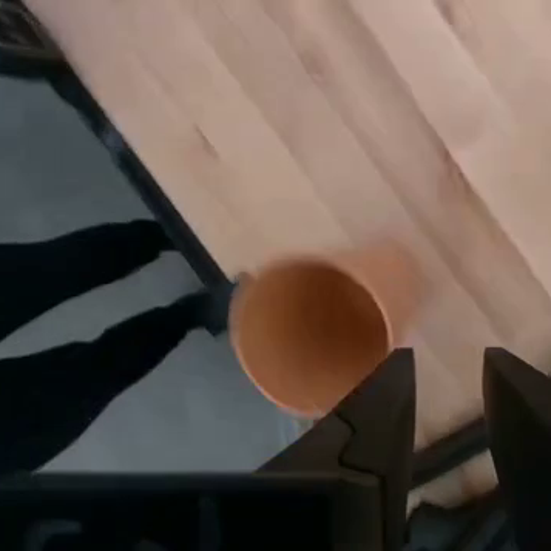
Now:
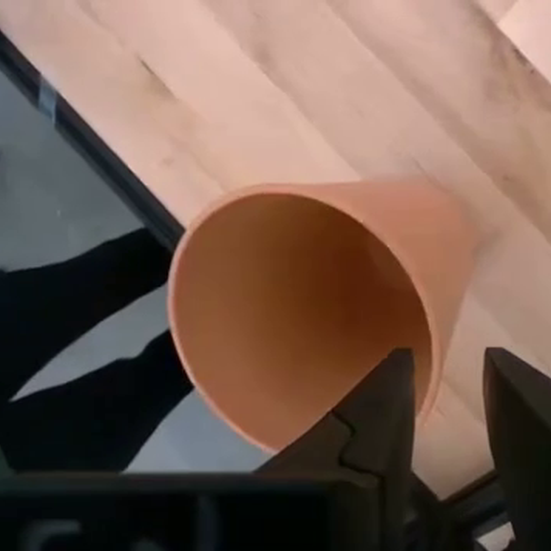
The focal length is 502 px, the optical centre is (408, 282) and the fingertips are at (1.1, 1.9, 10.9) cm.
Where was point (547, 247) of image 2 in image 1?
[466, 299]
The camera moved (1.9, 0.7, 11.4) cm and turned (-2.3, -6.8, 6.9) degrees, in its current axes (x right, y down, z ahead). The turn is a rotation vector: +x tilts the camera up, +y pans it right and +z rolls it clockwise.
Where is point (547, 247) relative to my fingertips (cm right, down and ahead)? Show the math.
In image 1: (466, 299)
Lens distortion: small
Corrected for the turn = (466, 299) rotated by (2.3, 6.8, -6.9) degrees = (528, 268)
Shift in y = 268 - 247 = 21 px
Pixels from centre = 268 - 282 = -14 px
Depth = (focal length * move down - pixels from centre * move ahead) / shift = (502 * 0.7 - (-14) * 11.4) / 21 = (351.4 - (-159.6)) / 21 = 511 / 21 = 24.3 cm
Right of the camera = (x - centre x) * depth / focal length = (547 - 408) * 24.3 / 502 = 6.7 cm
Down from the camera = (y - centre y) * depth / focal length = (247 - 282) * 24.3 / 502 = -1.7 cm
Offset = (right, down, depth) - fingertips = (6.7, -1.7, 24.3) - (1.1, 1.9, 10.9) = (5.6, -3.6, 13.4) cm
Is that point where the fingertips would close? no
